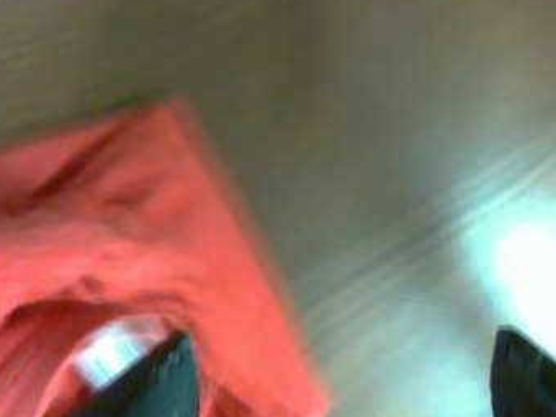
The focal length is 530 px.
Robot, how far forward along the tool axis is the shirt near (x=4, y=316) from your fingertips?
0.106 m
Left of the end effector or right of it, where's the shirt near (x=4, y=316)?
left
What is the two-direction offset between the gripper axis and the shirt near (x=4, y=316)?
left: 0.149 m; down: 0.085 m
